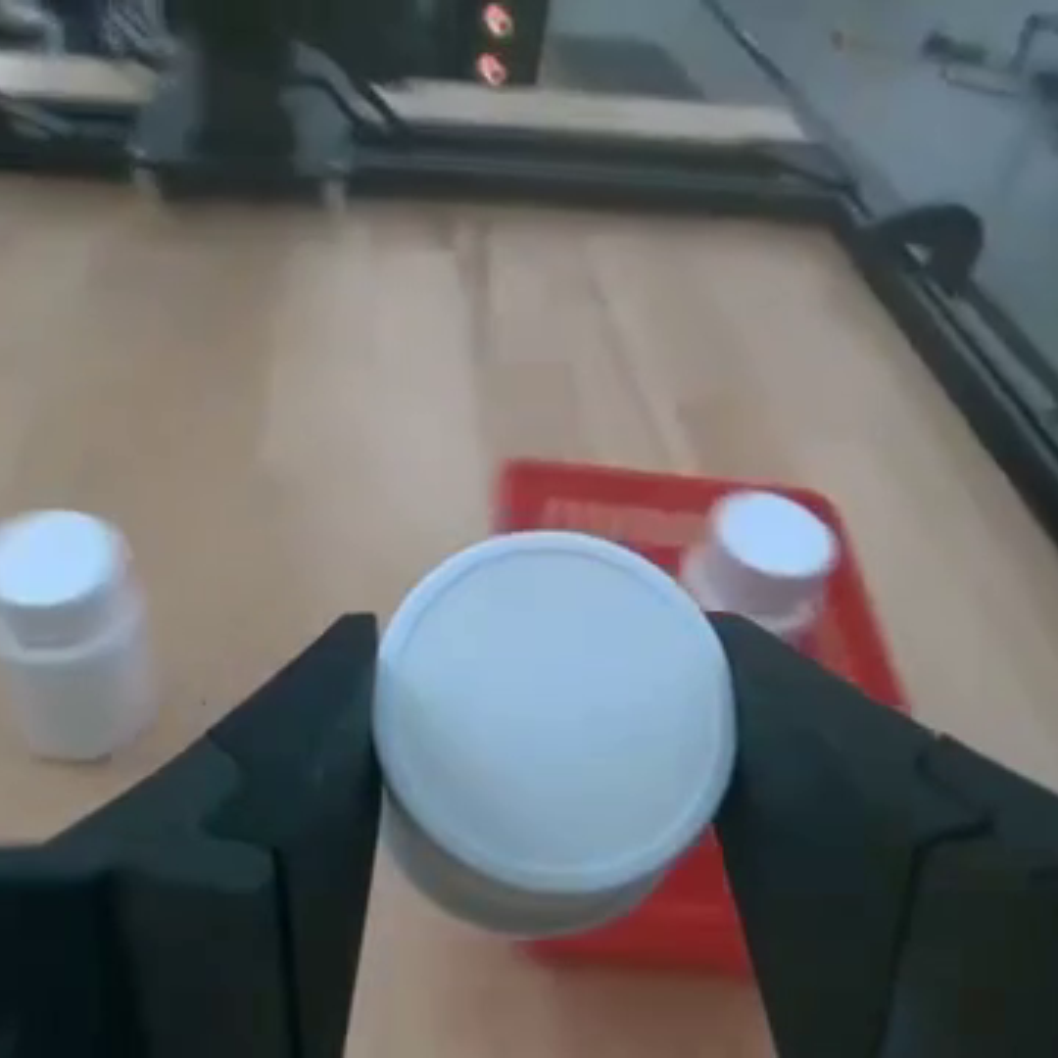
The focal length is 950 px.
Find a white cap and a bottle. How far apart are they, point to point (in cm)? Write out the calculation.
White cap: pixel (553, 700), depth ≈ 9.2 cm
Bottle: pixel (66, 612), depth ≈ 24.3 cm
Difference in the image plane ≈ 10.7 cm
Depth difference = 24.3 - 9.2 = 15.1 cm
Distance = sqrt(difference in the image plane^2 + depth difference^2) = sqrt(10.7^2 + 15.1^2) = 18.5 cm
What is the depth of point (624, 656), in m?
0.095
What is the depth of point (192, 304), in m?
0.474
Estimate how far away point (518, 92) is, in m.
0.700
